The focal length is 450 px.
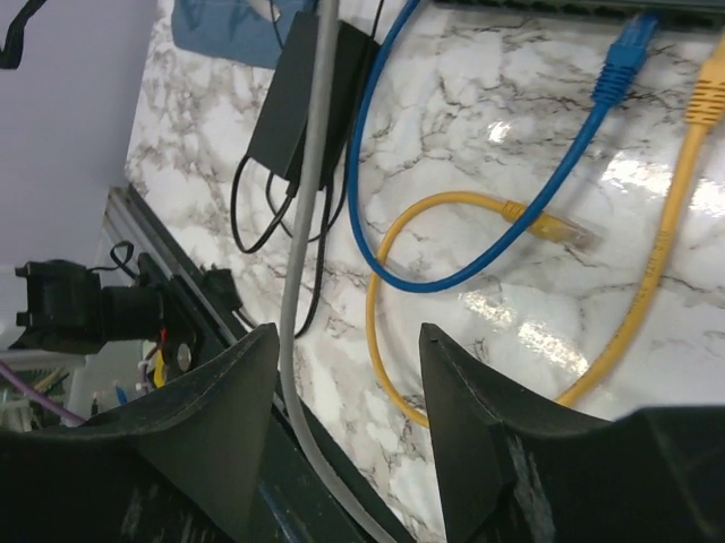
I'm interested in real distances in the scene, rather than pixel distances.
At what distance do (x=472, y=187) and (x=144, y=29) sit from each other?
59.5 cm

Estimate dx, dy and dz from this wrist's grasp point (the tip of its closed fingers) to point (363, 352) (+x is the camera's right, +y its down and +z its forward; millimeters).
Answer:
(4, 33, 147)

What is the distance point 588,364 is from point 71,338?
44.9 centimetres

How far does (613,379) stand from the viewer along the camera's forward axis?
0.190 m

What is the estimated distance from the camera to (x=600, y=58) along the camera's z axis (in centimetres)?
19.7

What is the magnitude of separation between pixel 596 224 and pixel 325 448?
0.234 metres

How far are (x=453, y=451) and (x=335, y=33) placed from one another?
25.4cm

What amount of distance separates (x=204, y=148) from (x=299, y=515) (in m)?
0.366

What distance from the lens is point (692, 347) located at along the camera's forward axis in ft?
0.560

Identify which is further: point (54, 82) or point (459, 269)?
point (54, 82)

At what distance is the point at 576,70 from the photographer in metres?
0.205

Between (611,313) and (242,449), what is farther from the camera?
(611,313)

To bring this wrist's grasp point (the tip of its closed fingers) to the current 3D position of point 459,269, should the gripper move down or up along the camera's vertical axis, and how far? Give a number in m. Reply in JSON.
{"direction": "up", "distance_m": 0.022}

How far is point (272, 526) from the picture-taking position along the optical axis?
14.12 inches

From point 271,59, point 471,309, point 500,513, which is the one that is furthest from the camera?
point 271,59

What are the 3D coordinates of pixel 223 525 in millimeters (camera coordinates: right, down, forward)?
(-30, 53, 92)

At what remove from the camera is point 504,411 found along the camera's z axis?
0.075 meters

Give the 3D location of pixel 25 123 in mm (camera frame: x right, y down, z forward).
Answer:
(-452, -200, 584)

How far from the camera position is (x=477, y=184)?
0.786ft

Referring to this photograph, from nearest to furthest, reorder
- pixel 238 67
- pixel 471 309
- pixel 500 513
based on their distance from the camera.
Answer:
pixel 500 513 → pixel 471 309 → pixel 238 67

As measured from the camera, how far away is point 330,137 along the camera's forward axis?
30.2 centimetres

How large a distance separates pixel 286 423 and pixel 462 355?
28.7 centimetres

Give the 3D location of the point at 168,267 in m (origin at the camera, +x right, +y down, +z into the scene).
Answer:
(-0.236, -0.008, 0.530)

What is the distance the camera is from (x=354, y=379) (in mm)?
302

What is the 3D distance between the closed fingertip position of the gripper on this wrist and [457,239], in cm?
12.0

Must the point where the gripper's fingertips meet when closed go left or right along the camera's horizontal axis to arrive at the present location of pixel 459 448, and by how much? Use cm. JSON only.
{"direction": "right", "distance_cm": 2.5}

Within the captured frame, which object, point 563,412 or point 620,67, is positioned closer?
point 563,412
